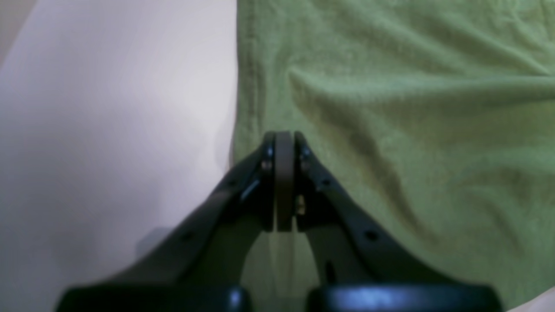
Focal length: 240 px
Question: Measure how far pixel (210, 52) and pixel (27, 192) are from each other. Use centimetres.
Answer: 17.8

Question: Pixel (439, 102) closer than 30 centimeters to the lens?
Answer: Yes

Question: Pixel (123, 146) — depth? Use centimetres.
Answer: 17.7

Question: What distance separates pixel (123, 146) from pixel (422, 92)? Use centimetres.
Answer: 22.2

